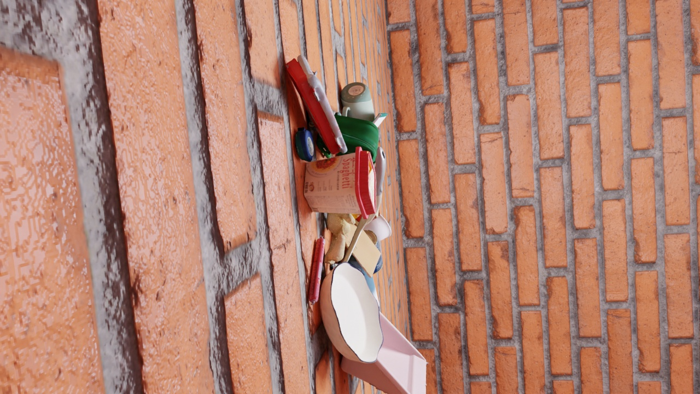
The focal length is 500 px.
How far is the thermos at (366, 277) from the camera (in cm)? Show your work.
Edges: (349, 258), (379, 302)
Actual span across the view ≈ 13.9 cm
Apparent span = √((379 - 349)² + (302 - 258)²) = 53 px
Depth = focal length · actual span / apparent span = 500 · 13.9 / 53 = 131.1 cm
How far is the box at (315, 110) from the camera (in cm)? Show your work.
Edges: (294, 58), (343, 153)
Actual span across the view ≈ 19.3 cm
Apparent span = √((343 - 294)² + (153 - 58)²) = 107 px
Depth = focal length · actual span / apparent span = 500 · 19.3 / 107 = 90.2 cm
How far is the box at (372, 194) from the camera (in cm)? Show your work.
Edges: (374, 166), (355, 219)
Actual span across the view ≈ 14.9 cm
Apparent span = √((374 - 355)² + (219 - 166)²) = 56 px
Depth = focal length · actual span / apparent span = 500 · 14.9 / 56 = 133.0 cm
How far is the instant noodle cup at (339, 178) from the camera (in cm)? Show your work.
Edges: (304, 182), (376, 182)
Actual span across the view ≈ 13.7 cm
Apparent span = 376 - 304 = 72 px
Depth = focal length · actual span / apparent span = 500 · 13.7 / 72 = 95.1 cm
